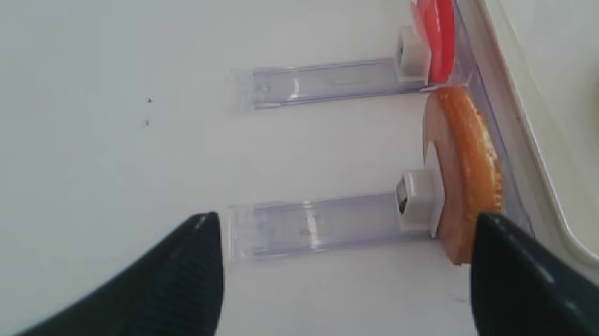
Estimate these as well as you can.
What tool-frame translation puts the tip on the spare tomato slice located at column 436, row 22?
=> 6.1 centimeters to the right, then 0.3 centimeters up, then 22.8 centimeters forward
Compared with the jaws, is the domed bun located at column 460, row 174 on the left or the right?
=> right
